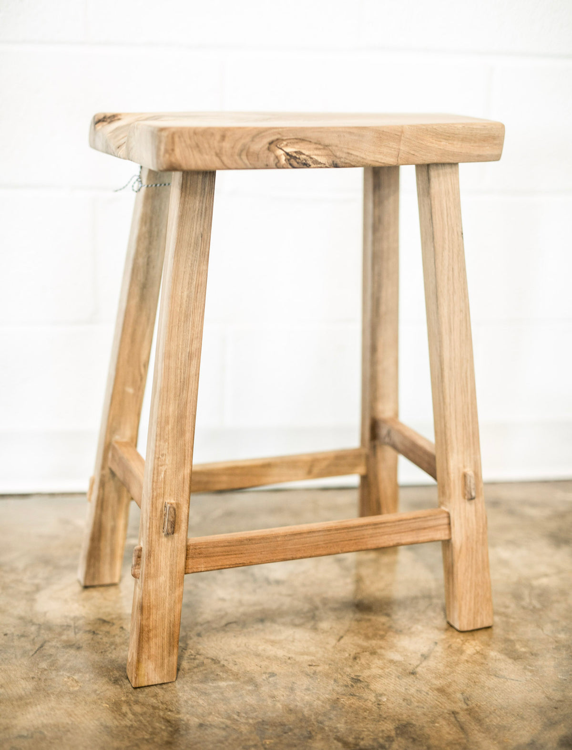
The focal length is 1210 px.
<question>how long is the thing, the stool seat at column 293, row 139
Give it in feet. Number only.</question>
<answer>1.5</answer>
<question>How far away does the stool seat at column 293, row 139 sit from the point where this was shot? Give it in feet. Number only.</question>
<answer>4.2</answer>
